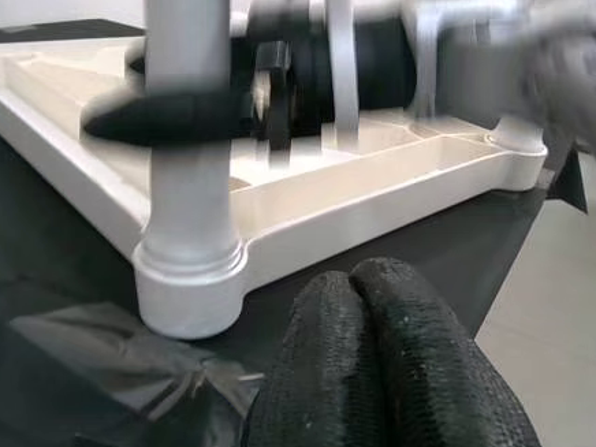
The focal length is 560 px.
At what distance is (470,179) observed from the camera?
1.432 ft

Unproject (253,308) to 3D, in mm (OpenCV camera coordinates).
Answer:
(-23, 44, 290)

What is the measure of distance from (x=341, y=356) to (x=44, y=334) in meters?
0.222

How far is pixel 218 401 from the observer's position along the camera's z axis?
22.9cm

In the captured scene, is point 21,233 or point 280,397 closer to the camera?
point 280,397

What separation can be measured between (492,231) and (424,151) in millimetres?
94

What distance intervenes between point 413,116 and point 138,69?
0.121m

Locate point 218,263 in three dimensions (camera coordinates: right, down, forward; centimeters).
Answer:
(-3.6, 1.8, 25.2)

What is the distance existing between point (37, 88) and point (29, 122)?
8.7cm

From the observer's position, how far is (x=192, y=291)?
0.247 m

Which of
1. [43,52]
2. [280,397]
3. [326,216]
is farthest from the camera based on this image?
[43,52]

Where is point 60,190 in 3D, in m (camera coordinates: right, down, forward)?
(-0.151, -0.021, 0.363)

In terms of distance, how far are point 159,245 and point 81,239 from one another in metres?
0.100

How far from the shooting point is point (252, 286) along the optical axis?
0.297 m

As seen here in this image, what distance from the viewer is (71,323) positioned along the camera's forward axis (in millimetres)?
261

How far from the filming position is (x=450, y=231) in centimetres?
40.3

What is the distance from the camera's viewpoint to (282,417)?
6.4 centimetres

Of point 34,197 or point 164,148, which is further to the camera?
point 34,197

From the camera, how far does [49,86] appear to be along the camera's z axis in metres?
0.449

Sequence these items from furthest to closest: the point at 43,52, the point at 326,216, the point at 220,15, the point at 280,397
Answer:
the point at 43,52
the point at 326,216
the point at 220,15
the point at 280,397

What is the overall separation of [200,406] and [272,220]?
0.441 ft

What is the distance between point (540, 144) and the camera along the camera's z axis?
47.4cm

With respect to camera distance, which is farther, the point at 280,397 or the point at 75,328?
the point at 75,328
